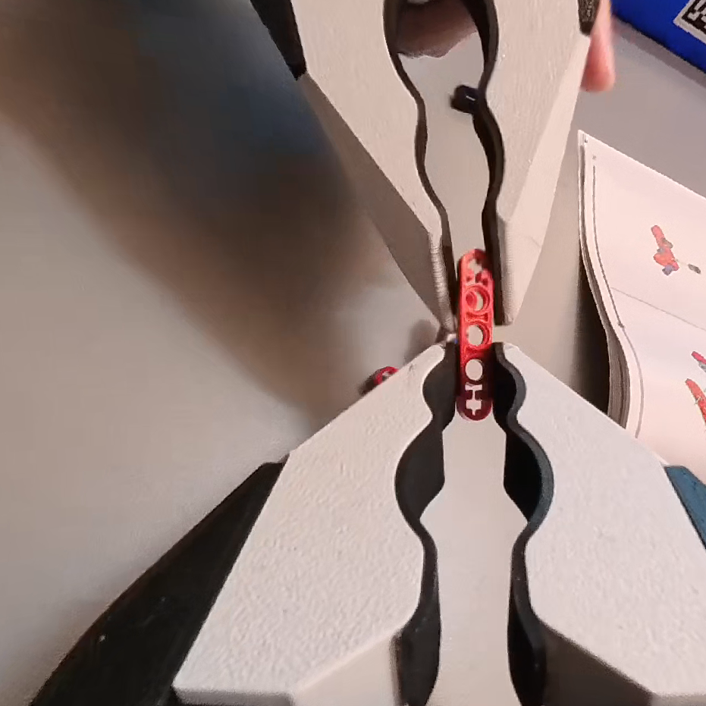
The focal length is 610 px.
Who's closer to the camera, the red beam at pixel (474, 340) or pixel (464, 27)?
the red beam at pixel (474, 340)

What distance is pixel (20, 384) from the camera at in centimetres? Round it.
It's roughly 17 centimetres from the lens.

Camera-to-pixel (258, 676) range in centimetres? Round it.
Around 7 centimetres.

